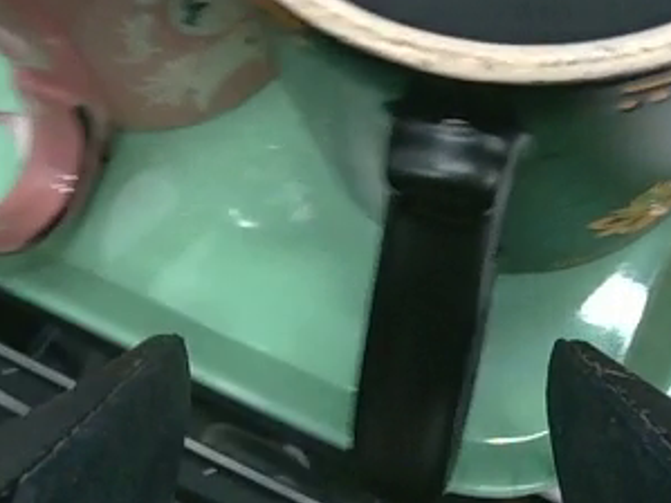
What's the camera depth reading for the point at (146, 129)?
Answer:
9 in
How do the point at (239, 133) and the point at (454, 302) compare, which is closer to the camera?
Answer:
the point at (454, 302)
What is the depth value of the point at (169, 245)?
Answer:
9 in
